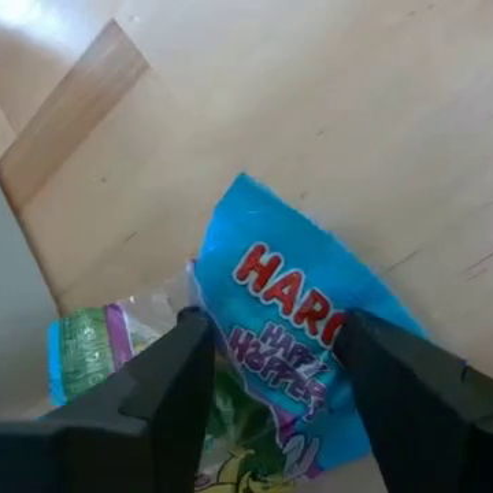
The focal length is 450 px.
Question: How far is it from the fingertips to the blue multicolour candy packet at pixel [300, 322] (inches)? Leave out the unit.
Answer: 0.5

